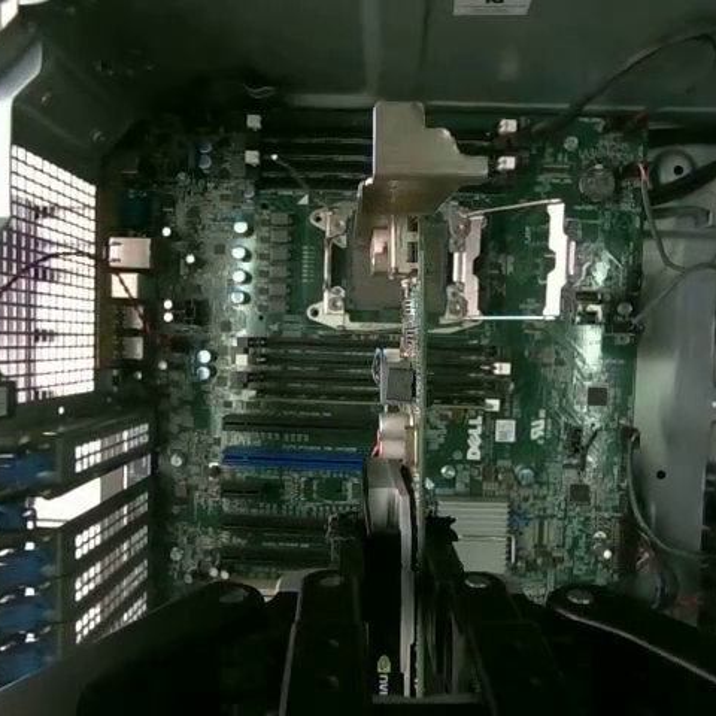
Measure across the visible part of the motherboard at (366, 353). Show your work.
Actual size ≈ 28.3 cm
Edge pixels: (157, 352), (635, 356)
Size in the image = sqrt((635 - 157)^2 + (356 - 352)^2) = 478 px
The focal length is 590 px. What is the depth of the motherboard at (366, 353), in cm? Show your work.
Depth = focal length * actual size / size in the image = 590 * 28.3 / 478 = 34.9 cm
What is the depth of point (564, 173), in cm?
34.0
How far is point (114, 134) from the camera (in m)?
0.30
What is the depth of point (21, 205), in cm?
24.9
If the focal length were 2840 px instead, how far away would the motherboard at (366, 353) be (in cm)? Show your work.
Depth = focal length * actual size / size in the image = 2840 * 28.3 / 478 = 168.1 cm
